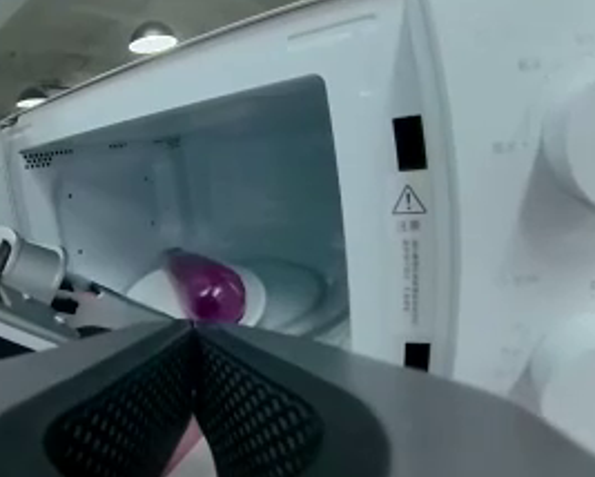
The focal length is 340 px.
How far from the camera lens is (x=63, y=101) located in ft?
0.638

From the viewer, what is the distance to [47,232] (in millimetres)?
266

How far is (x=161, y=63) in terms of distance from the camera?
0.161m

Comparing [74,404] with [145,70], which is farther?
[145,70]

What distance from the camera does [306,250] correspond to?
0.442 metres

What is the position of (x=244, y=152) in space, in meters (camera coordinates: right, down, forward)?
(-0.069, -0.114, 0.437)

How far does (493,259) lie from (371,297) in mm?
65

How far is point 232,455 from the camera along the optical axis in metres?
0.095

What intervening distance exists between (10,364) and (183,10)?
492.4 cm

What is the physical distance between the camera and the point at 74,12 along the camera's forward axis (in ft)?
9.348

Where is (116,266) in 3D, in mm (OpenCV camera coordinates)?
(-212, 41, 369)

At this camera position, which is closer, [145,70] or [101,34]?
[145,70]

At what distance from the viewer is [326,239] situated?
430 mm

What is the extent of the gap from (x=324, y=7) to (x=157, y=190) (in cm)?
37.3

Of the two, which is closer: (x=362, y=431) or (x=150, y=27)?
(x=362, y=431)

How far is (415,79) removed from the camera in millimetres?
132

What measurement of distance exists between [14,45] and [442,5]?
5224 millimetres

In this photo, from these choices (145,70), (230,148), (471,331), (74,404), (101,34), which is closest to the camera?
(74,404)

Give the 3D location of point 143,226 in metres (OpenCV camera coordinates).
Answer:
(-0.203, -0.011, 0.419)

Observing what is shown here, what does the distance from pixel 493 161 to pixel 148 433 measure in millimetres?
130

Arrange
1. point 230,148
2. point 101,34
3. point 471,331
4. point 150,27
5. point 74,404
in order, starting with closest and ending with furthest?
point 74,404
point 471,331
point 230,148
point 150,27
point 101,34

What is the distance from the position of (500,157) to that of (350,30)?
0.080m

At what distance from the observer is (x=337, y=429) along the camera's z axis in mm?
67
